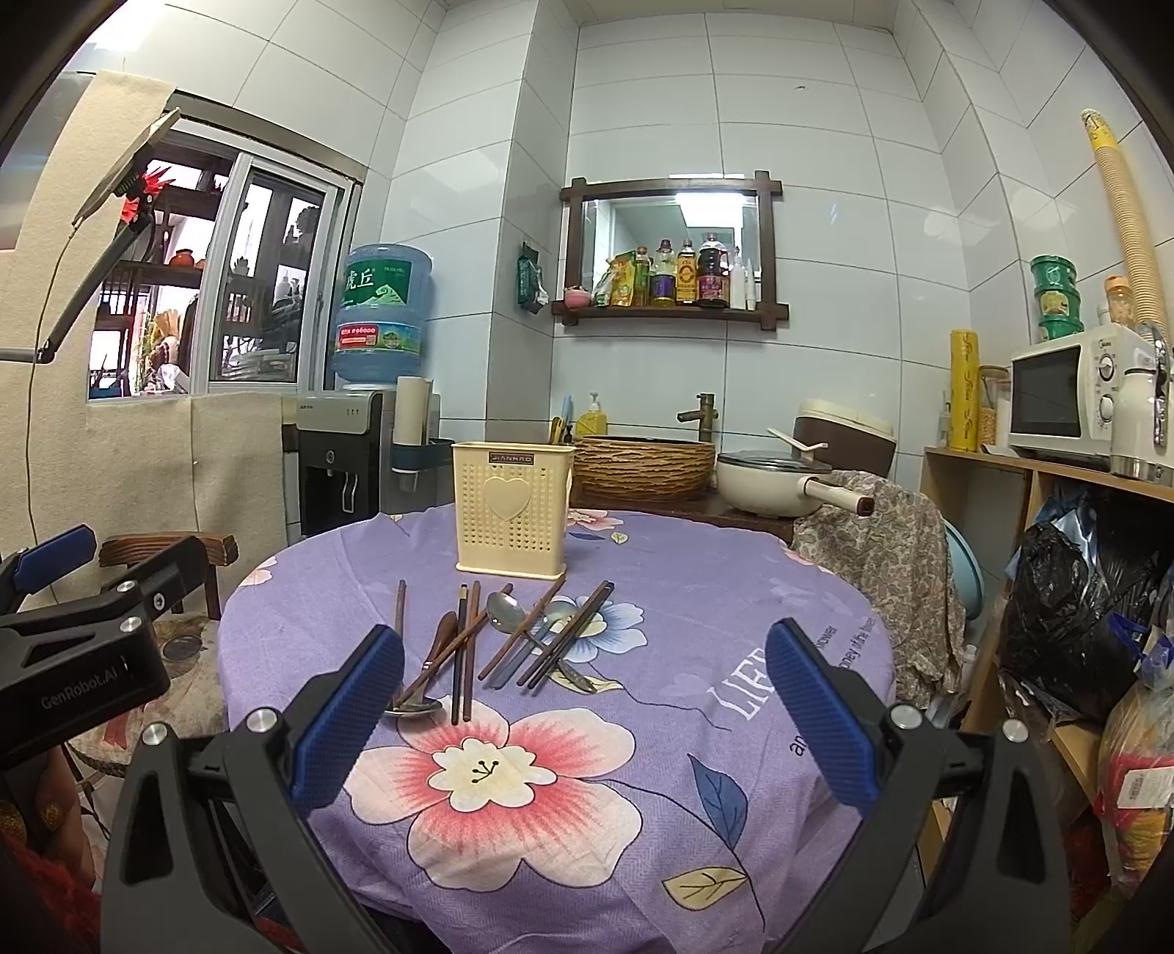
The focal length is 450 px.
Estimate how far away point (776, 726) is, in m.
0.247
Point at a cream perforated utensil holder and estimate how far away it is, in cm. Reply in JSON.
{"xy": [511, 488], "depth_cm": 51.6}
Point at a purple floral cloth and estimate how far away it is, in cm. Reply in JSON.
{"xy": [662, 809], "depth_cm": 18.5}
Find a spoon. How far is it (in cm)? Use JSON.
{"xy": [507, 614], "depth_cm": 40.3}
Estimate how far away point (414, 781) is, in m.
0.195
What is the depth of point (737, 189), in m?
1.194
